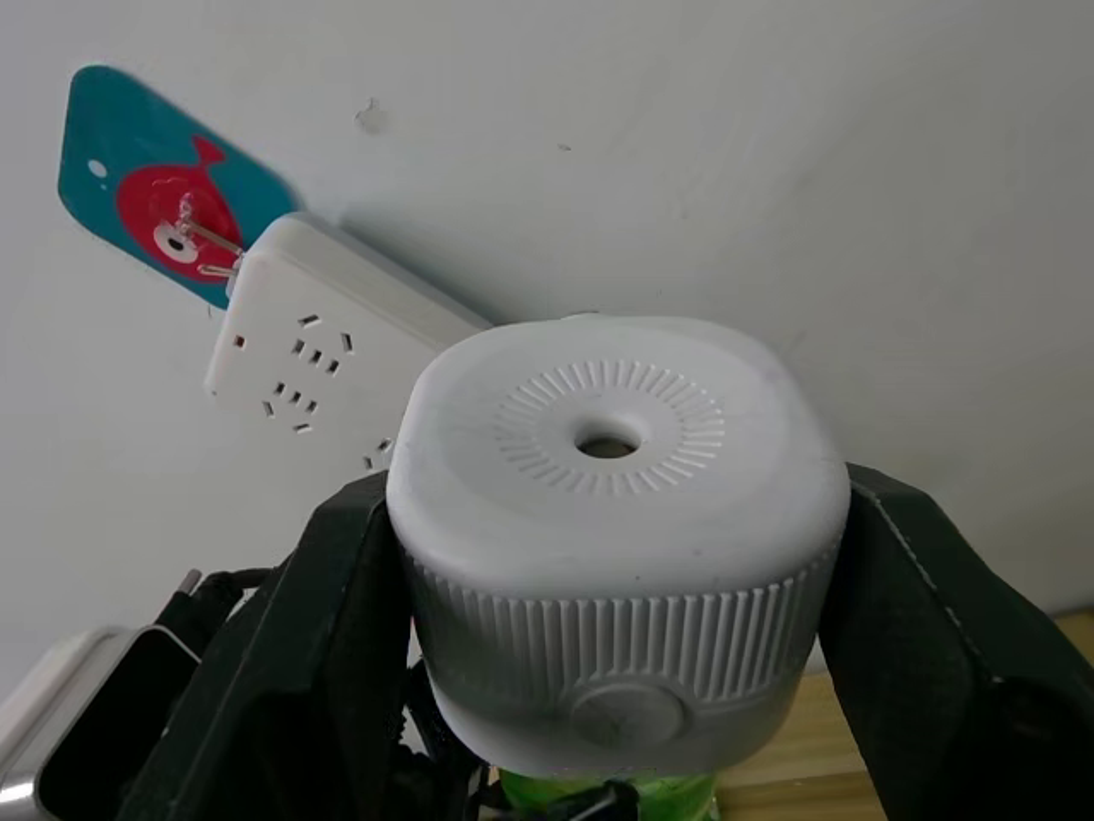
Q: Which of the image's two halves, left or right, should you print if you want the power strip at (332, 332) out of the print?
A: right
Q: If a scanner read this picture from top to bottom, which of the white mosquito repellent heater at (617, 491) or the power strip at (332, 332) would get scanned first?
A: the power strip
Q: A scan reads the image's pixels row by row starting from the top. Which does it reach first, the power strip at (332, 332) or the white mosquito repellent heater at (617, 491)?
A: the power strip
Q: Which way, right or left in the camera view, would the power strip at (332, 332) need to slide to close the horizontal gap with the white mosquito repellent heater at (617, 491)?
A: right
